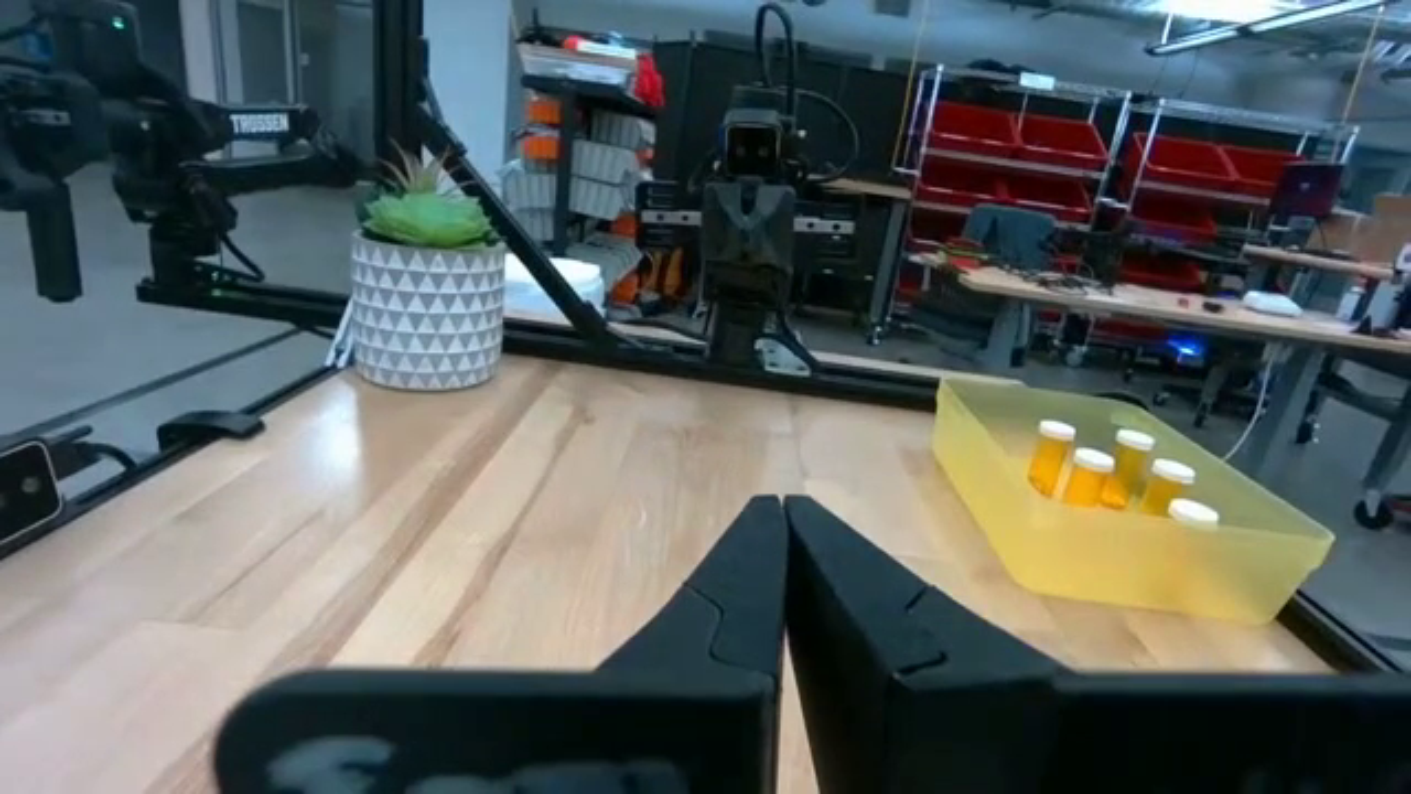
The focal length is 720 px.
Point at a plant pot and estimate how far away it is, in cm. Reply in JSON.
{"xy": [428, 294], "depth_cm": 59.3}
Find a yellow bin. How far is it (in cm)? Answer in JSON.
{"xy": [1105, 554], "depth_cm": 43.3}
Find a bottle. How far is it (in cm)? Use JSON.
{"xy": [1054, 433], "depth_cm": 56.3}
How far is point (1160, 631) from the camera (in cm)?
42.7
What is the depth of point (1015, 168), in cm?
426.6
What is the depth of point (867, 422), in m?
0.71
